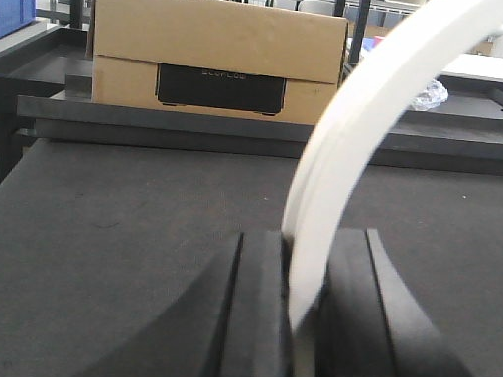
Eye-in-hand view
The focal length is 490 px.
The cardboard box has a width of 21.0 centimetres.
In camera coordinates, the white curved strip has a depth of 8.5 centimetres.
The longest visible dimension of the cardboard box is 45.2 centimetres.
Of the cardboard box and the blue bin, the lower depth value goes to the cardboard box.
